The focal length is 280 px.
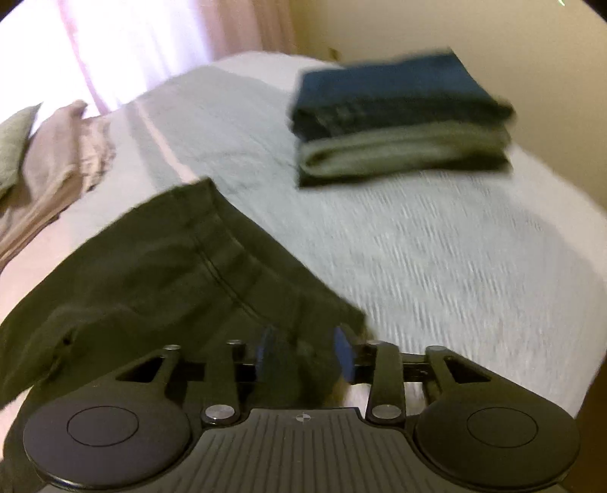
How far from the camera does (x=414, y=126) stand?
33.1 centimetres

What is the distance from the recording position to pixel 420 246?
28.8 cm

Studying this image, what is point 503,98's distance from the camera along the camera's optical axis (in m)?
0.816

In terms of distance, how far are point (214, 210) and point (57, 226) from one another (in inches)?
18.13

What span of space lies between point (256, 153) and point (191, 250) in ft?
0.734

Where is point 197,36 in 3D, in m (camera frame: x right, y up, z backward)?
(-0.562, 1.293, -1.125)

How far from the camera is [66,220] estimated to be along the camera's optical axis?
0.476 metres

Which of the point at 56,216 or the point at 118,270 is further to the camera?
the point at 56,216

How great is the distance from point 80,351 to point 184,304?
142mm

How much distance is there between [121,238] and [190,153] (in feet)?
0.771

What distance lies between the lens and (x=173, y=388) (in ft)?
0.225

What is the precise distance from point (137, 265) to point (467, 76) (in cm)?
57.3

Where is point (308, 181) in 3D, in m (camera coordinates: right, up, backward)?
(0.015, 0.121, -0.387)

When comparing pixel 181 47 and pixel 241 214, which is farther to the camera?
pixel 181 47

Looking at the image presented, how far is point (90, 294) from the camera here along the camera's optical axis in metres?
0.301

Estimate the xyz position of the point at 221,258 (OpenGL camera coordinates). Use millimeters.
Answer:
(-84, 10, -307)

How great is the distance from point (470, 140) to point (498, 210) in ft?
0.385

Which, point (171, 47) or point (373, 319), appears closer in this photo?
point (373, 319)

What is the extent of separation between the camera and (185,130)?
576mm

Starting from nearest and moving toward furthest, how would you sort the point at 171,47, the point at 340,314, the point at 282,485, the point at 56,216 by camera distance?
the point at 282,485 < the point at 340,314 < the point at 56,216 < the point at 171,47

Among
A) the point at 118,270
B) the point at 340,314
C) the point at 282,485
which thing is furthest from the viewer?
the point at 118,270

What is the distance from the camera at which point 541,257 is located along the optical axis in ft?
0.790

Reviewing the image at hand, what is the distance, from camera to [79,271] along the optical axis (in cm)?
33.6
